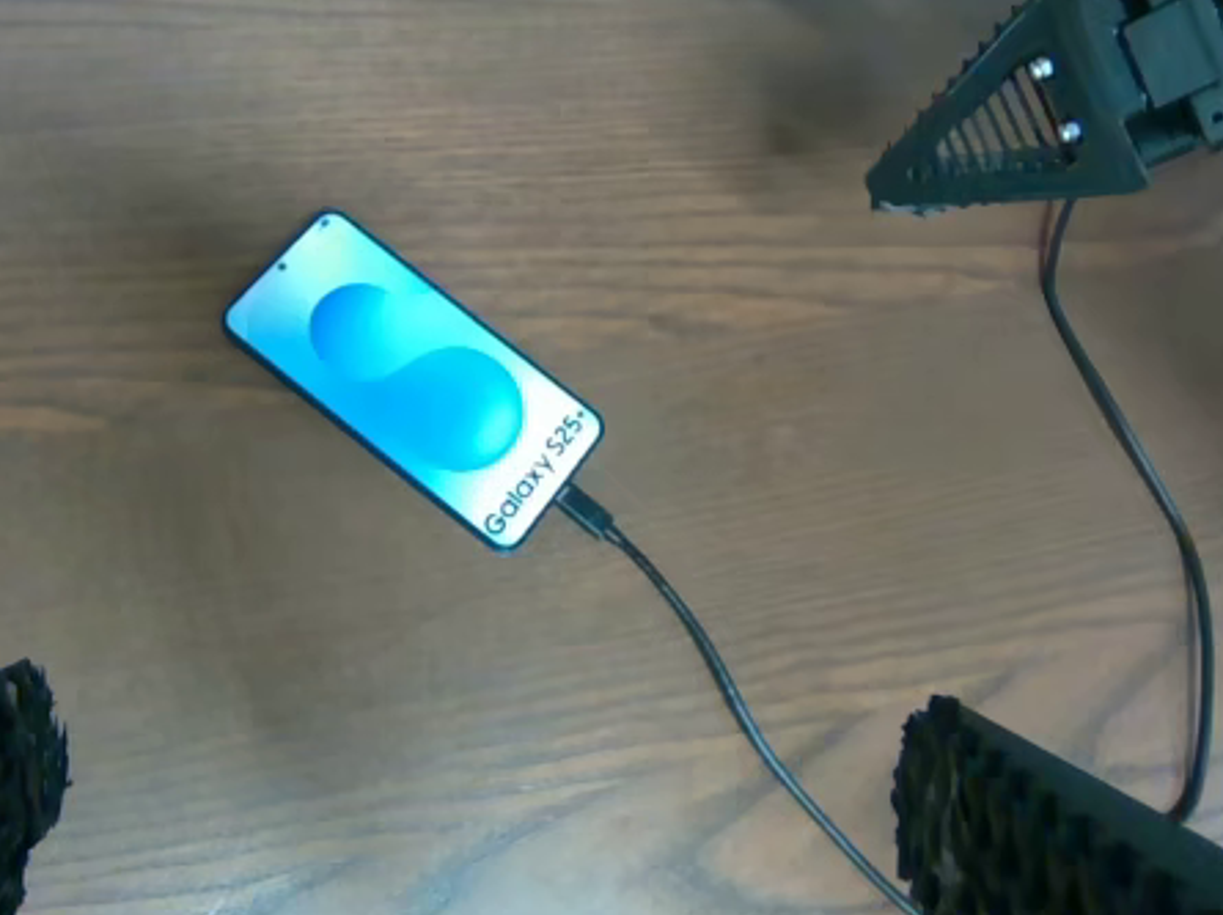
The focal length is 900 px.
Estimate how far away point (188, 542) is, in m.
0.35
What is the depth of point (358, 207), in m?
0.41
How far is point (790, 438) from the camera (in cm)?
40.8
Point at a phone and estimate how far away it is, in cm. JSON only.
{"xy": [372, 342], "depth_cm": 37.8}
